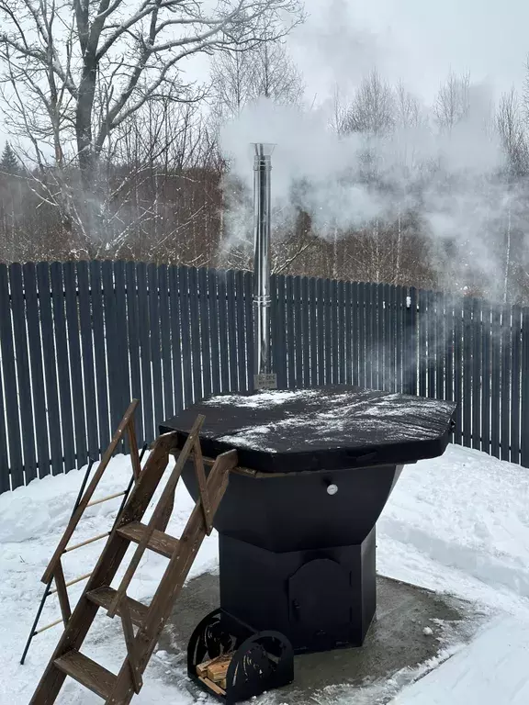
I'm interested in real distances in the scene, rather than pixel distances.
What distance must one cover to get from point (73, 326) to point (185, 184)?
890 cm

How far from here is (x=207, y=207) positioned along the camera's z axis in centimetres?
1506

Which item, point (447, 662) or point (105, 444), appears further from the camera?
point (105, 444)

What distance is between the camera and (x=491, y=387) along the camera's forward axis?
24.8ft

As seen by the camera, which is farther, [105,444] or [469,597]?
[105,444]

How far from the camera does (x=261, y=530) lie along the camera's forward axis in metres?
3.47

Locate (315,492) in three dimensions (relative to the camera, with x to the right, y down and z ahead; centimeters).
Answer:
(26, 71, 342)

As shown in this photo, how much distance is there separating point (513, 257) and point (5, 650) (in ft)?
64.2

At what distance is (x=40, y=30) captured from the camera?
12188 millimetres

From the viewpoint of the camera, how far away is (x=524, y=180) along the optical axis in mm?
21266

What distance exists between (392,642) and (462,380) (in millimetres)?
4569

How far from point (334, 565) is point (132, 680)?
4.00ft

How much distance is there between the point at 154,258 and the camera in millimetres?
13602

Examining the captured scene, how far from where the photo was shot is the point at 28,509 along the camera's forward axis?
565 centimetres

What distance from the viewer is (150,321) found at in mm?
7012

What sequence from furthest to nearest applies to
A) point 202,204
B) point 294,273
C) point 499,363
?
point 294,273, point 202,204, point 499,363

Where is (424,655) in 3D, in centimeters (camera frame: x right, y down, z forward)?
(88, 166, 370)

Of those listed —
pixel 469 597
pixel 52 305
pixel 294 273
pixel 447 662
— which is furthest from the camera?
pixel 294 273

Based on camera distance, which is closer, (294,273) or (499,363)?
(499,363)

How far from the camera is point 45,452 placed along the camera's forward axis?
6258mm

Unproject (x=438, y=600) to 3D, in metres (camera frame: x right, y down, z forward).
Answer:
(1.12, 1.60, 4.38)

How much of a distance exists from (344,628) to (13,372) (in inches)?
148

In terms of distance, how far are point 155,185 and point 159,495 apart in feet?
31.1
